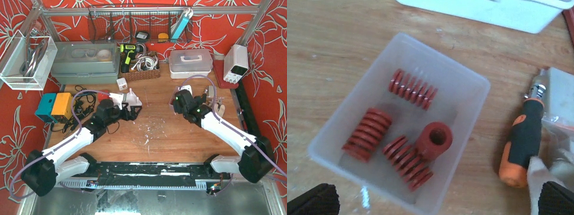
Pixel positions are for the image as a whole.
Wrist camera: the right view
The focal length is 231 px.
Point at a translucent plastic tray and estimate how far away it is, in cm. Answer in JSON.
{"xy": [469, 83], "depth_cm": 24.5}
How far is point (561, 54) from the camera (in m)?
0.389
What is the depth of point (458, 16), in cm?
35.7
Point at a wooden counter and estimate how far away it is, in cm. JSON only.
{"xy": [320, 45], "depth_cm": 28.2}
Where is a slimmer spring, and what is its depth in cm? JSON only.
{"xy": [413, 89], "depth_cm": 25.9}
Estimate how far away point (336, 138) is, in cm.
20.2
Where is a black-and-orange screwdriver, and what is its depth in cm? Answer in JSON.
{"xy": [522, 145], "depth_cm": 25.8}
